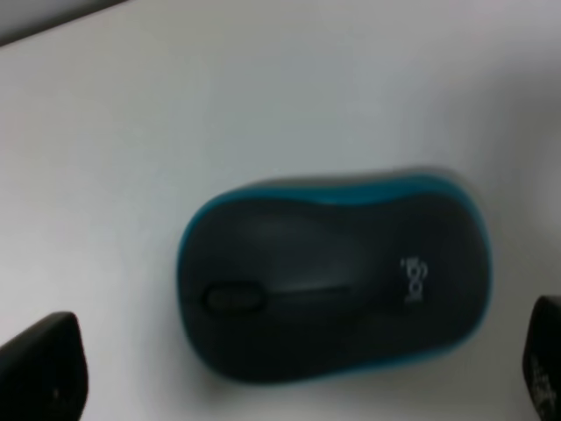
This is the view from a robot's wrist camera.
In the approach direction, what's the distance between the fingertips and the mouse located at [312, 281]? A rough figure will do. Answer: around 5 cm
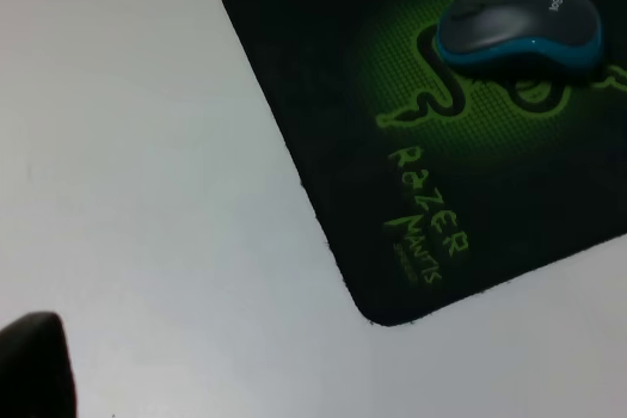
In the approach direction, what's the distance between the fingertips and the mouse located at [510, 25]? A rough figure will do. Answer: around 32 cm
